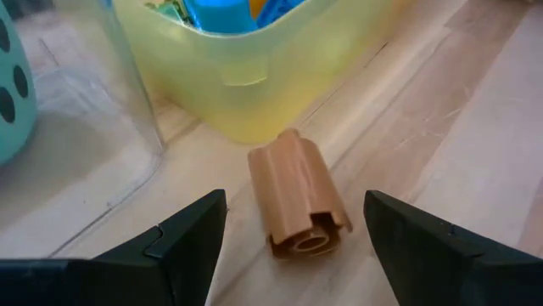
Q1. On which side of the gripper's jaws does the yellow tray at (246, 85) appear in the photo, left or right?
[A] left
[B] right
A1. [A] left

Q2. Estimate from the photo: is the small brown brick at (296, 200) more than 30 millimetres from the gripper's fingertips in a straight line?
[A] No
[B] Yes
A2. [A] No

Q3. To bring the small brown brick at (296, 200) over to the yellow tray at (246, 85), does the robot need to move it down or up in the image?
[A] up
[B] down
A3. [A] up

